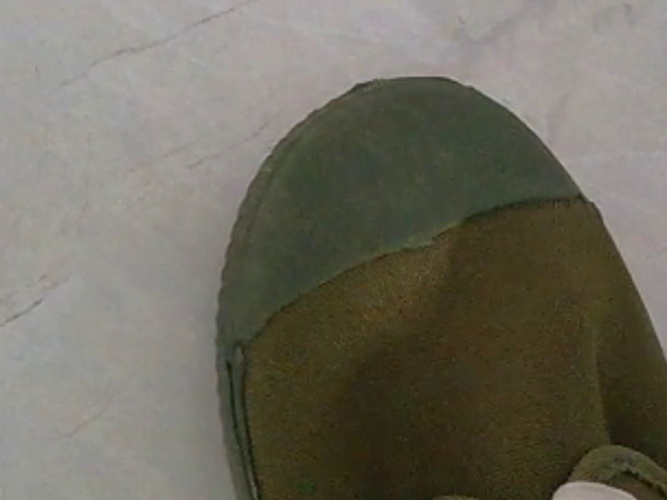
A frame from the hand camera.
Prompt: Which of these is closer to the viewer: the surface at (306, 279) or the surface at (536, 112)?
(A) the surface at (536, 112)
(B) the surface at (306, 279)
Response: B

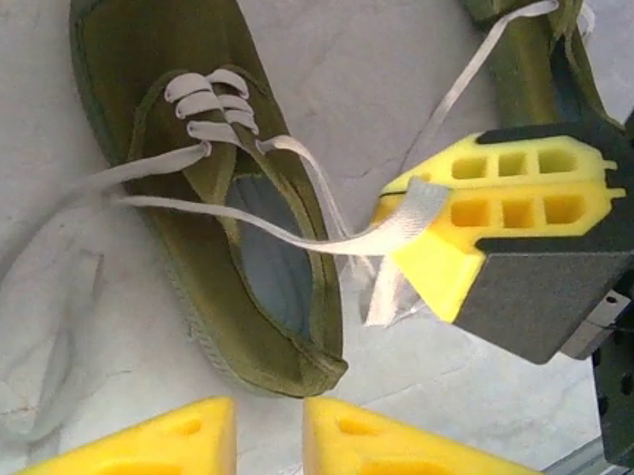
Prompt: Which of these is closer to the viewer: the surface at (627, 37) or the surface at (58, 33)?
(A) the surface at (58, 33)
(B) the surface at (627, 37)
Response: A

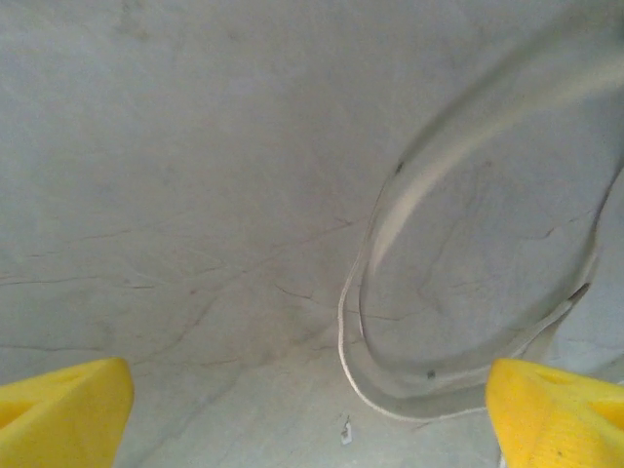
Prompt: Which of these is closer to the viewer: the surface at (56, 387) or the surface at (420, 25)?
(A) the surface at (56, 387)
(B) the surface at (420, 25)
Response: A

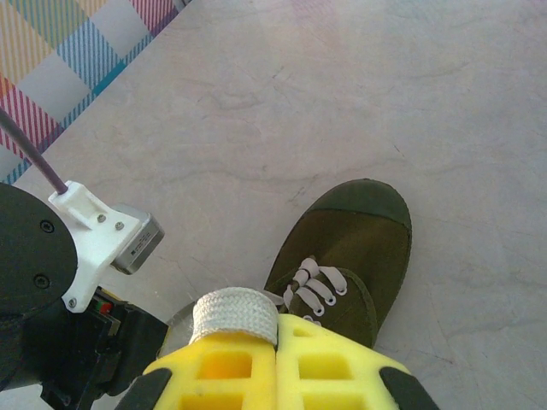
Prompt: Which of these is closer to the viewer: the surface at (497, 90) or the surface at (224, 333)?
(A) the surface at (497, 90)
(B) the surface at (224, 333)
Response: B

